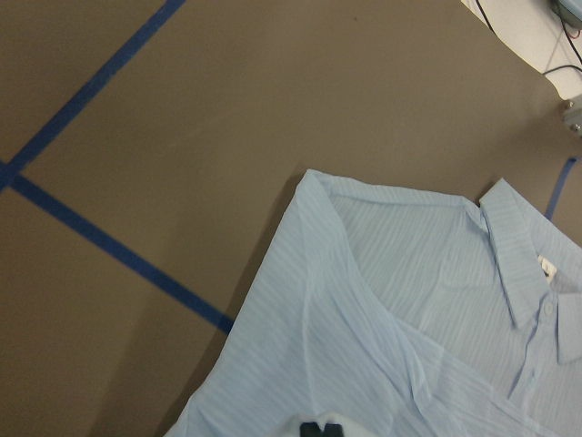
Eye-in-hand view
Q: For this photo, is the surface at x=78, y=153 or the shirt seen at x=409, y=319 closer to the camera? Answer in a sentence.
A: It looks like the surface at x=78, y=153 is nearer.
Q: For this photo, is the surface at x=507, y=52 or the surface at x=337, y=198 closer to the camera? Answer in a sentence.
A: It looks like the surface at x=337, y=198 is nearer.
Q: For this photo, is the surface at x=413, y=21 or the surface at x=278, y=69 closer to the camera? Answer in a sentence.
A: It looks like the surface at x=278, y=69 is nearer.
Q: Say whether the surface at x=450, y=272 is located less than 600 mm from the camera that shot this.
A: yes
Q: Straight-line distance, the surface at x=430, y=394 to the shirt seen at x=409, y=319? Tell me briefly.
A: About 62 mm, straight-line.
Q: What's the depth of the surface at x=430, y=394 in this frame? Answer in a sentence.
A: I'd estimate 343 mm.
Q: The surface at x=450, y=272 to the surface at x=507, y=52, how far? Tell me briefly.
A: ~262 mm
